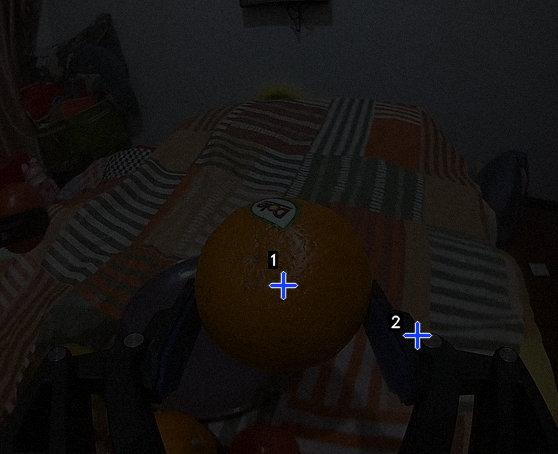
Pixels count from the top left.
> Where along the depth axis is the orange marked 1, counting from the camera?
Roughly 8.0 centimeters.
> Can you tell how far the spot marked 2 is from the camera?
Roughly 7.4 centimeters.
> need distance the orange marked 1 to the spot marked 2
Roughly 4.5 centimeters.
